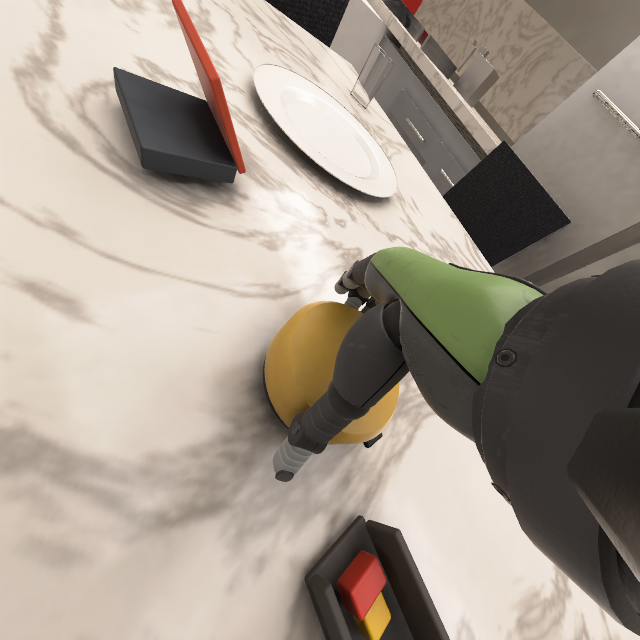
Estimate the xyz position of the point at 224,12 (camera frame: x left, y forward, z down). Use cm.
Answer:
(18.9, 46.0, -60.7)

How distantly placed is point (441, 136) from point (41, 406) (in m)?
2.27

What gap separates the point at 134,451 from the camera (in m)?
0.13

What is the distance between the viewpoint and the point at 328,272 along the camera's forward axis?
28.5 centimetres

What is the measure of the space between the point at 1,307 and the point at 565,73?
3391mm

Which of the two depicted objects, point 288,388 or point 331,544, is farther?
point 331,544

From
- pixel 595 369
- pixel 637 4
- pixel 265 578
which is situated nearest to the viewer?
pixel 595 369

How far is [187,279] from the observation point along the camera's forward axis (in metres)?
0.19

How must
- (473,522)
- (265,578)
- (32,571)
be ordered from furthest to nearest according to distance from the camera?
(473,522) → (265,578) → (32,571)

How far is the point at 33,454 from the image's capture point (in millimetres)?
113

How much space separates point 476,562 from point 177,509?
10.62 inches

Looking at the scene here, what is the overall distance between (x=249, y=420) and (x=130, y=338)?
96 mm

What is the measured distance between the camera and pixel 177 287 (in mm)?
182

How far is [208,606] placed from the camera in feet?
0.40

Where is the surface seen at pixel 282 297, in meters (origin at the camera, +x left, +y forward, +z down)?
(0.037, 0.232, -0.022)

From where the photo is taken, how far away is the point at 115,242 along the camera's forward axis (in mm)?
173

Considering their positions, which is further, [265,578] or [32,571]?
[265,578]

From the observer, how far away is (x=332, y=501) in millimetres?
174

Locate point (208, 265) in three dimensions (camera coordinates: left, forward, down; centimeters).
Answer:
(9.8, 20.5, -4.8)

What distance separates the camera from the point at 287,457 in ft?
0.40

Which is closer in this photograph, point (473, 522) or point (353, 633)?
point (353, 633)

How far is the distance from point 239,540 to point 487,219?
4.974ft

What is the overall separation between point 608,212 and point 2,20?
208.1 cm
